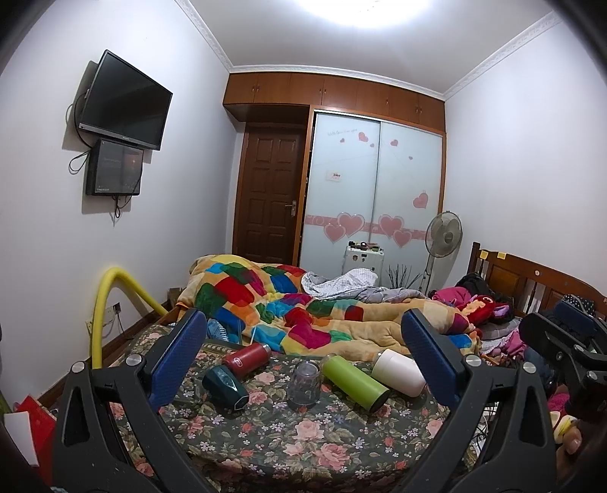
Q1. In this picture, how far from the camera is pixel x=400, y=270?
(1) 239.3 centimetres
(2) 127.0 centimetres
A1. (1) 239.3 centimetres

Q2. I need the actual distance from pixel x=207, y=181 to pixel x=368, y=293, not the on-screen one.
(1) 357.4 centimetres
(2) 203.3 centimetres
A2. (2) 203.3 centimetres

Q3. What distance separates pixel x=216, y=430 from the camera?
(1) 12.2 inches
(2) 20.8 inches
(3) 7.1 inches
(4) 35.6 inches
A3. (1) 12.2 inches

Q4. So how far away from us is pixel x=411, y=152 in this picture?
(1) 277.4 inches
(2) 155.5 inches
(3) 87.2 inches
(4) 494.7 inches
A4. (3) 87.2 inches

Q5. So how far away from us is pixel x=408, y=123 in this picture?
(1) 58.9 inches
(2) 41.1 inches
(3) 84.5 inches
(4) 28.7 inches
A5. (3) 84.5 inches

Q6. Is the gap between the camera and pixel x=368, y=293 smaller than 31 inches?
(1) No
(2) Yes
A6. (1) No

